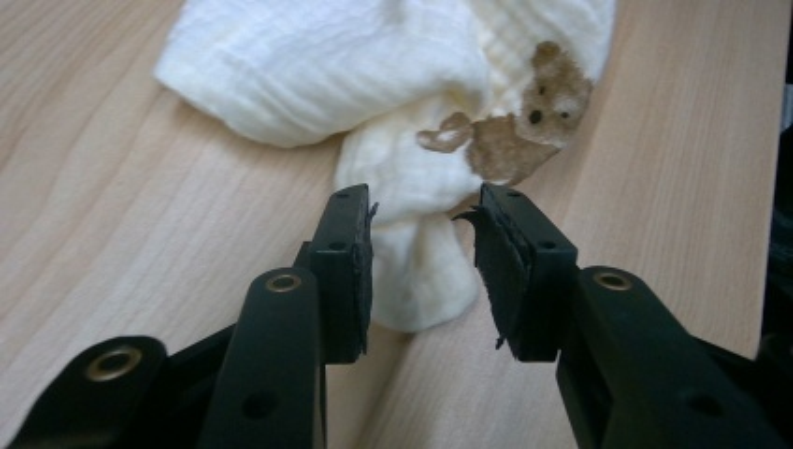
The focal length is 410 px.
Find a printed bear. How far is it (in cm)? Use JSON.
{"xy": [511, 143], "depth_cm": 13.4}
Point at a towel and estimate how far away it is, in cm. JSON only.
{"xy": [453, 81], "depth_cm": 12.9}
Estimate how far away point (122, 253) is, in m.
0.123
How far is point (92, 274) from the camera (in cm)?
11.9
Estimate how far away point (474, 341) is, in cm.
12.9
